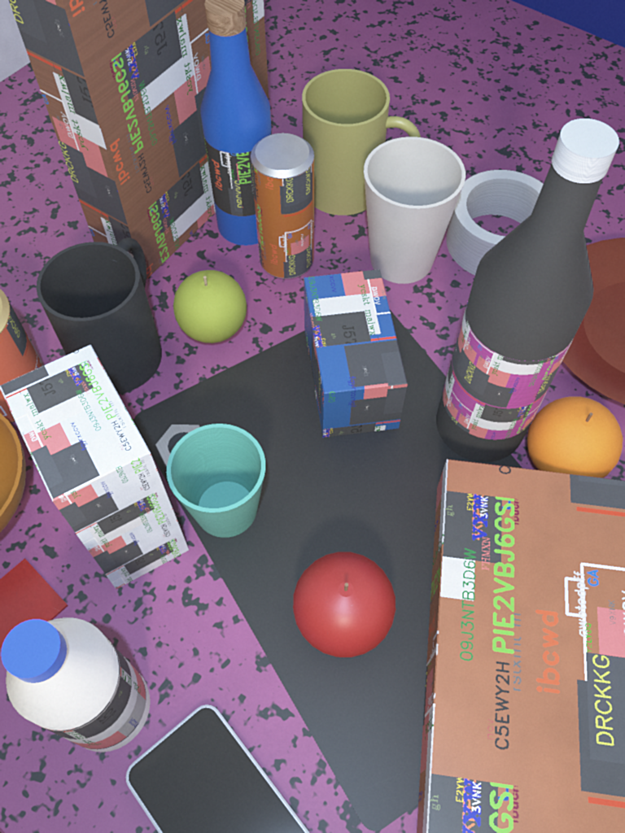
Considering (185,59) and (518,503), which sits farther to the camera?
(185,59)

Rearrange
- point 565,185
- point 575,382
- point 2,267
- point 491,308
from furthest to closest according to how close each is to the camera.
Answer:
point 2,267 > point 575,382 > point 491,308 > point 565,185

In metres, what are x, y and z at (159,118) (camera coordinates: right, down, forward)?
(-0.127, -0.248, 0.637)

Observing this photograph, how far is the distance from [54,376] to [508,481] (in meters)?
0.33

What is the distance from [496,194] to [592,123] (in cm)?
36.3

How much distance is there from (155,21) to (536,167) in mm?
433

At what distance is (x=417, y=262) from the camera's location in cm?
70.9

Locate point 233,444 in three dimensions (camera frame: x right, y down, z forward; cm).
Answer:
(-6.0, 2.1, 58.5)

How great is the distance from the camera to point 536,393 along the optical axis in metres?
0.56

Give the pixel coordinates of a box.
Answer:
(96, 465)

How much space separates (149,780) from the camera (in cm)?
51.4

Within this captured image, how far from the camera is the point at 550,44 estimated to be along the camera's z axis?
0.93 m

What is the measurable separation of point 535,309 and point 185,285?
0.32 metres

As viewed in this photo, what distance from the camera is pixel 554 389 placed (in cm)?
67.9

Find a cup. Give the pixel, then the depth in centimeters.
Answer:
(218,477), 62.2 centimeters

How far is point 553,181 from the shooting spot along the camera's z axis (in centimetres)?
41.8

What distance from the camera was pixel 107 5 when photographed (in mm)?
531

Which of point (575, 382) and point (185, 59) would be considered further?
point (575, 382)

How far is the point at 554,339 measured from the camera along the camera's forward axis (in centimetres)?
49.4
